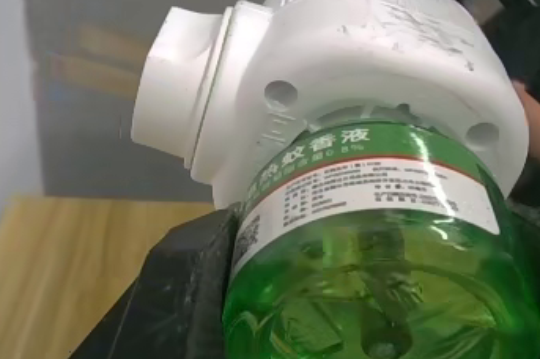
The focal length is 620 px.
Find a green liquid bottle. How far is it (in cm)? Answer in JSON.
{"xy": [369, 271], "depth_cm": 7.4}
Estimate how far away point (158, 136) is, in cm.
10.8
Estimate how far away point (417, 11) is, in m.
0.11
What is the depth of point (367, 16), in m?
0.10
